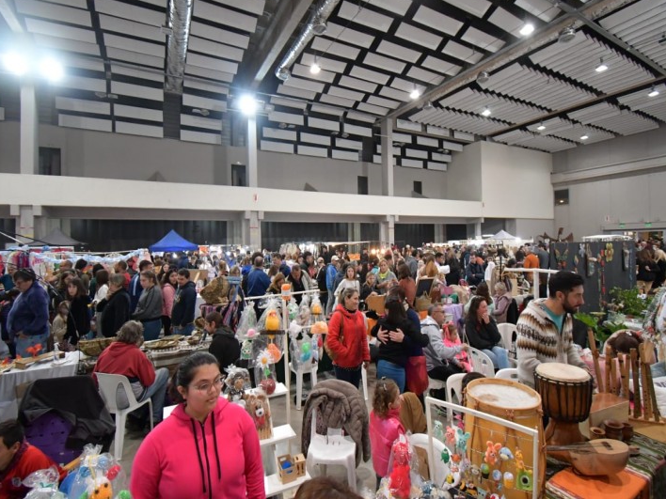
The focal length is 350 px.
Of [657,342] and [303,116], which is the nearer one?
[657,342]

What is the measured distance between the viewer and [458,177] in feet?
64.6

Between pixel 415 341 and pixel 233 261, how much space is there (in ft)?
27.8

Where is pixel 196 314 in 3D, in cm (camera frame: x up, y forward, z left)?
(-110, 606, 233)

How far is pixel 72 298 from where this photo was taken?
4564 millimetres

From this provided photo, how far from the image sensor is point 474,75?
407 inches

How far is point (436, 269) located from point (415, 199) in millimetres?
10341

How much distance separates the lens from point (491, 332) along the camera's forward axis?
3785mm

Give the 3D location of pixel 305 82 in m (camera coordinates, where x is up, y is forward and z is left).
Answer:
(5.09, 10.54, 0.84)

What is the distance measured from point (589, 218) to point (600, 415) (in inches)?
876

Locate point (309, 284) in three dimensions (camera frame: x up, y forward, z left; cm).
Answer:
(-59, 602, 39)

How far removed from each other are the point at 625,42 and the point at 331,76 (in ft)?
25.3

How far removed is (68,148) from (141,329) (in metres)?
11.6

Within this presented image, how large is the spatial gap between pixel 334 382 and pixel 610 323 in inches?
157

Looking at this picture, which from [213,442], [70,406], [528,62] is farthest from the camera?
[528,62]

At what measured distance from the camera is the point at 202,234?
13508 millimetres

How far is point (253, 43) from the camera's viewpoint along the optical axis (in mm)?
9761

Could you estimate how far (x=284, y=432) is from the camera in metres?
2.43

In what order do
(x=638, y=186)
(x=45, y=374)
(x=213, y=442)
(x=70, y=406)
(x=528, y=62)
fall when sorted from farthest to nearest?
(x=638, y=186), (x=528, y=62), (x=45, y=374), (x=70, y=406), (x=213, y=442)

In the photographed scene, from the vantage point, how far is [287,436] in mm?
2395

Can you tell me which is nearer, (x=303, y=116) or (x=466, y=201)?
(x=303, y=116)

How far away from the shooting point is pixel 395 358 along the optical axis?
2890mm

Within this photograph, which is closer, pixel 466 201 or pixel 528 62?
pixel 528 62
